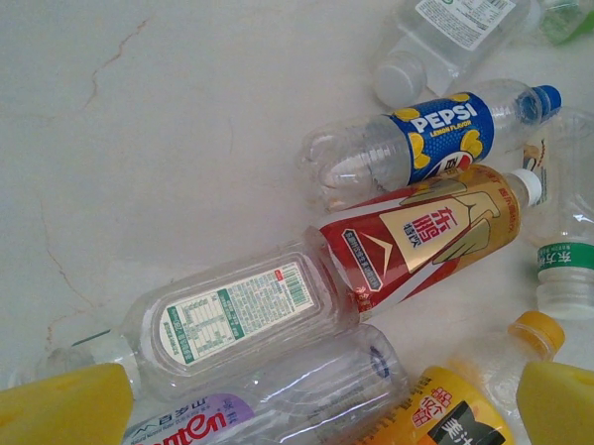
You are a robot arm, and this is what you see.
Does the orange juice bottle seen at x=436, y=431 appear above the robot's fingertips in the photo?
No.
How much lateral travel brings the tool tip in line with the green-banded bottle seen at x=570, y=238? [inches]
Right: 7.1 in.
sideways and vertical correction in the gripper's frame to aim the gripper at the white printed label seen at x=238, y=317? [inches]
Left: 1.7 in / down: 2.0 in.
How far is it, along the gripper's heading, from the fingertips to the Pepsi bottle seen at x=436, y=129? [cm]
19.9 cm.
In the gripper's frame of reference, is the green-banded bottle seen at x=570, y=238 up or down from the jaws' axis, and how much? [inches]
Down: 2.0 in.
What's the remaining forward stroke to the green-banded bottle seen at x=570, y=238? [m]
0.184 m.
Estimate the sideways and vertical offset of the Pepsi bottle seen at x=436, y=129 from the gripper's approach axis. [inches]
Right: 3.0 in / up: 1.0 in.
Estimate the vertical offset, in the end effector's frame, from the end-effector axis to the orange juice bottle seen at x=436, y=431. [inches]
Down: 4.2 in.
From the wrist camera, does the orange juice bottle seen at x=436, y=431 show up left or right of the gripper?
Right.
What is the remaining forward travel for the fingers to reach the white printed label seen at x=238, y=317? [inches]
3.6 in.
